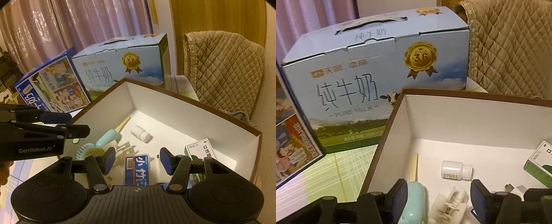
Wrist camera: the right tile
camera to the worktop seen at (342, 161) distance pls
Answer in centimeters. 38.1 cm
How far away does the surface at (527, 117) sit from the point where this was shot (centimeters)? 30.6 cm
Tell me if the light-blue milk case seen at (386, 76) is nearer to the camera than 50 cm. Yes
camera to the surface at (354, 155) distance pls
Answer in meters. 0.390 m
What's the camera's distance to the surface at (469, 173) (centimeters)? 32.4 cm
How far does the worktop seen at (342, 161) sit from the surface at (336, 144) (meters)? 0.033 m
